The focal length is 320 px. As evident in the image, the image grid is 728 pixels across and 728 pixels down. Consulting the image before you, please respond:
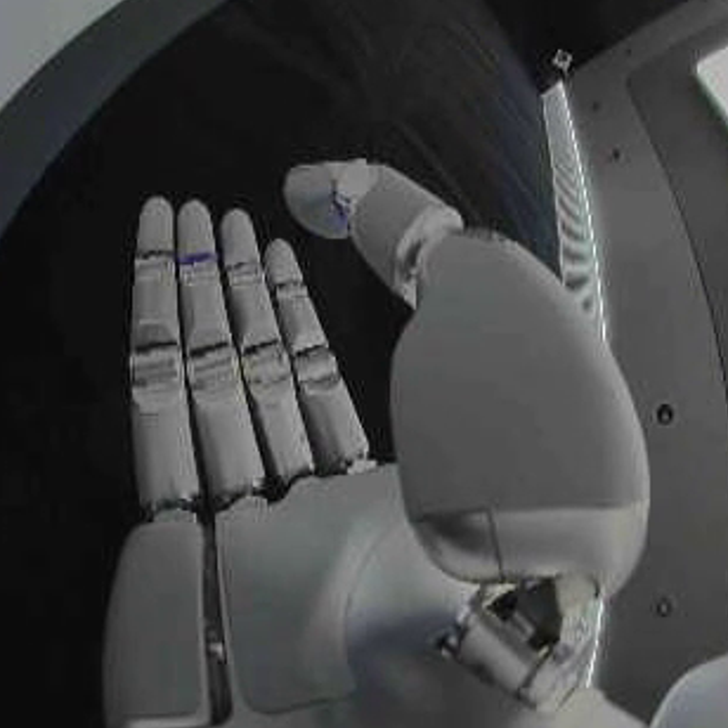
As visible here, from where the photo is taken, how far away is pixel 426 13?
3.564 feet

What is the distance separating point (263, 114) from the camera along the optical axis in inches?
23.47

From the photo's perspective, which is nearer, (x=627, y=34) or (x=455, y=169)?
(x=455, y=169)

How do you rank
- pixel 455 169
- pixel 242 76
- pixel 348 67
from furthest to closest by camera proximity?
pixel 455 169, pixel 348 67, pixel 242 76

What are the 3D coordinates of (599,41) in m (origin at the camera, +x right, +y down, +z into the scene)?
(1.980, -2.039, 1.583)

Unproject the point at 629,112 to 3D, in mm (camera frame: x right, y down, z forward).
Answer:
(1801, -1256, 1366)

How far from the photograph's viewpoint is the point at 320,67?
0.701 m

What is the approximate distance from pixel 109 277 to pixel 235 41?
1.781 feet

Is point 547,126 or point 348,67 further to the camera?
point 547,126

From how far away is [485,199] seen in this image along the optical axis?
1120 millimetres

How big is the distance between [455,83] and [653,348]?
1337 mm

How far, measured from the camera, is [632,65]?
1.370 meters

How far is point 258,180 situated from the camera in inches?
23.12

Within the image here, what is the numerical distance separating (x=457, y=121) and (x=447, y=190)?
13.36 inches

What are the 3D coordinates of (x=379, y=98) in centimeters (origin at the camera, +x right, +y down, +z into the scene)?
(4.4, -65.1, 82.7)

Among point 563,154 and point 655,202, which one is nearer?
point 655,202

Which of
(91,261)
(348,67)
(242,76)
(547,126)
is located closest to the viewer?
(91,261)

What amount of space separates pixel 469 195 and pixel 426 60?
506 mm

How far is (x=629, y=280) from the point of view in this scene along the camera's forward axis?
49.04 inches

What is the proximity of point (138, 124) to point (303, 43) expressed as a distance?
50.5 cm

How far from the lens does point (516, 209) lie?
128.1 centimetres

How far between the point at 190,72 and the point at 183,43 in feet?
0.236

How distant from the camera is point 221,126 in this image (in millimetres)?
537
